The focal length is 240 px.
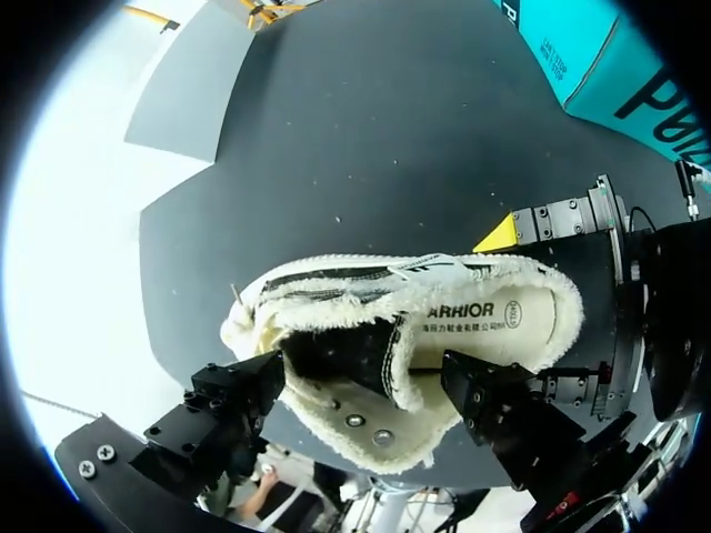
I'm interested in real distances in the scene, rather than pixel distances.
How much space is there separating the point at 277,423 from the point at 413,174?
311 millimetres

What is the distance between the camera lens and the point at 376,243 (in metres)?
0.178

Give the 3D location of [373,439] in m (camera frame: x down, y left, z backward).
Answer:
(0.082, -0.006, -0.094)

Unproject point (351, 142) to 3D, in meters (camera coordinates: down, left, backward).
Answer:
(-0.110, 0.009, -0.178)

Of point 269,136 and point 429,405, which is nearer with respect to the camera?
point 429,405

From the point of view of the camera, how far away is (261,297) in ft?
0.498

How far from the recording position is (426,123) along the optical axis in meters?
0.155

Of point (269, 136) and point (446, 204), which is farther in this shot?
point (269, 136)

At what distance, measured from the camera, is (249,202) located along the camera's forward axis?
22.1 centimetres

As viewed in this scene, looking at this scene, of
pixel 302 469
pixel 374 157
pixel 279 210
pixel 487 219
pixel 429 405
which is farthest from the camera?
pixel 302 469

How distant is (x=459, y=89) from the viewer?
5.56 inches

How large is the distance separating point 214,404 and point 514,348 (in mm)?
158

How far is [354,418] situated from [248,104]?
1.124 ft

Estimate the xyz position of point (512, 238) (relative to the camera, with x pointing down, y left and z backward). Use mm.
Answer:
(-20, -90, -118)

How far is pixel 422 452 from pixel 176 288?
39.8cm

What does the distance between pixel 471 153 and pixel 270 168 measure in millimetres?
186

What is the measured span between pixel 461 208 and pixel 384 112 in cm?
10.4

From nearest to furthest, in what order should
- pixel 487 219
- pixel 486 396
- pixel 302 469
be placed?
pixel 486 396
pixel 487 219
pixel 302 469

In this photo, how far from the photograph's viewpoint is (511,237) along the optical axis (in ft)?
0.390

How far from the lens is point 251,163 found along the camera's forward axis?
0.714ft

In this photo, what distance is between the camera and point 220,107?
22.1 centimetres

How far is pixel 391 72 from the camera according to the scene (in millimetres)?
158

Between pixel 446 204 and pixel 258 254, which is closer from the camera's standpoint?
pixel 446 204
